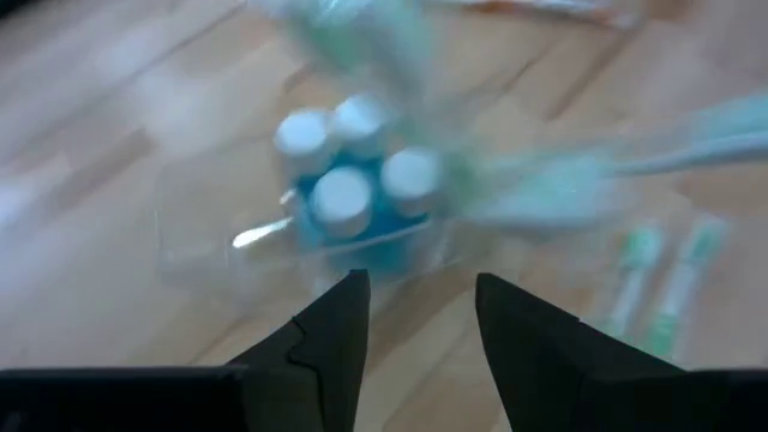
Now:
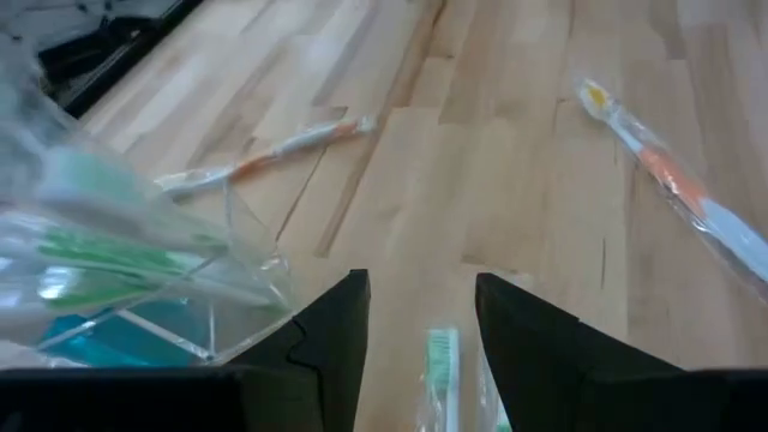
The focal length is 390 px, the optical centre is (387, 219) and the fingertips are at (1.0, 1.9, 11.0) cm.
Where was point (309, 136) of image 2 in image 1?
[568, 4]
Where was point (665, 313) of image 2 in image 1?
out of view
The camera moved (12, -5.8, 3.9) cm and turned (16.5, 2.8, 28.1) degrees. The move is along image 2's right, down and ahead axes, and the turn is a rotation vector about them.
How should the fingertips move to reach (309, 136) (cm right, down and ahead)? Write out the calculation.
Same point in image 1: (568, 4)
Lens distortion: small
Without the rotation = (568, 4) rotated by (-16.5, -2.8, -28.1) degrees = (445, 87)
Shift in x = 445 - 309 = 136 px
Pixels from centre = 445 - 387 = 58 px
Depth = (focal length * move right - pixels from centre * move ahead) / shift = (390 * 12 - 58 * 3.9) / 136 = (4680 - 226.2) / 136 = 4453.8 / 136 = 32.7 cm
Right of the camera = (x - centre x) * depth / focal length = (309 - 387) * 32.7 / 390 = -6.5 cm
Down from the camera = (y - centre y) * depth / focal length = (136 - 219) * 32.7 / 390 = -7.0 cm
From the fingertips = (right, down, depth) - fingertips = (-6.5, -7.0, 32.7) - (1.0, 1.9, 11.0) = (-7.5, -8.9, 21.7) cm
Between the fingers? no
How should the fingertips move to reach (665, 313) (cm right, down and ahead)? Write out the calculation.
Same point in image 1: out of view, so can't triangulate
Depth ≈ 19.5 cm
Right of the camera ≈ 14.1 cm
Down from the camera ≈ 4.8 cm
From the fingertips = (right, down, depth) - fingertips = (14.1, 4.8, 19.5) - (1.0, 1.9, 11.0) = (13.1, 2.9, 8.5) cm
Between the fingers? no
